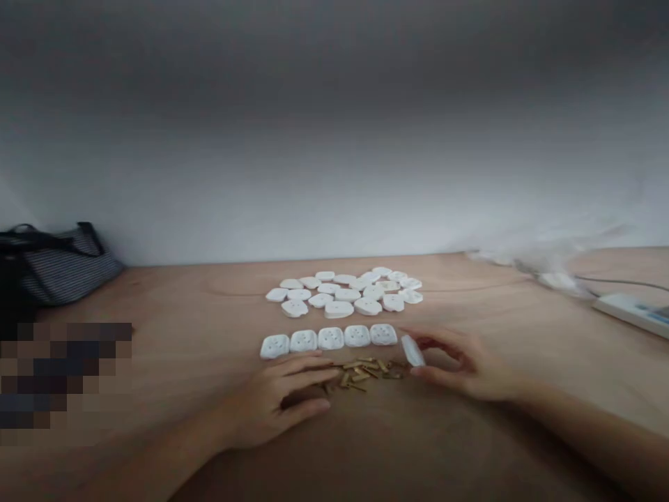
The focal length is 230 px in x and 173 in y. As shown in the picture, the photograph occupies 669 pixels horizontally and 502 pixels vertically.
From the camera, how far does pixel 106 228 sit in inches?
36.16

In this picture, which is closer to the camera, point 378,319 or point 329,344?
point 329,344

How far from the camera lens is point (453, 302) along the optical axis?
418 millimetres

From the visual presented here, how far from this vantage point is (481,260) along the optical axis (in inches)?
22.96

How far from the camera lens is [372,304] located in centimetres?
41.2

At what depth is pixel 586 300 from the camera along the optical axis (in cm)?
39.1

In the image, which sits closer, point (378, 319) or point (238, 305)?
point (378, 319)

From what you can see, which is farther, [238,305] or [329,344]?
[238,305]

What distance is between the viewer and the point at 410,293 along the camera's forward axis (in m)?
0.446

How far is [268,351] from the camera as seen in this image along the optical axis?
0.326 m

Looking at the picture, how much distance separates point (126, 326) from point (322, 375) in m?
0.375

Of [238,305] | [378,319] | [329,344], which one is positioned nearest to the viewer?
[329,344]

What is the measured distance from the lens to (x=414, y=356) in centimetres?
24.8

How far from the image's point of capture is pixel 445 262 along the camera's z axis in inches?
23.22

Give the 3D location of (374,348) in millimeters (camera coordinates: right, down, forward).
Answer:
(58, 186, 321)

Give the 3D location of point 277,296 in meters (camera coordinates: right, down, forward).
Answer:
(-0.114, 0.121, 0.464)

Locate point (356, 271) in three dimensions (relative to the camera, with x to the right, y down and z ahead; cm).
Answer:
(5.7, 6.7, 56.1)

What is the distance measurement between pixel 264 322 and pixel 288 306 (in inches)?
2.03

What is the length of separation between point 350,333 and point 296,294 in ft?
0.529

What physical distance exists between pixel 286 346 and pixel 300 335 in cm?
2.8

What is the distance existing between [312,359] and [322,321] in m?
0.102

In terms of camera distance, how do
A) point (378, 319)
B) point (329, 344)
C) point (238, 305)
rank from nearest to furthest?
point (329, 344) < point (378, 319) < point (238, 305)

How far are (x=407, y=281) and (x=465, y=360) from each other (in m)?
0.282
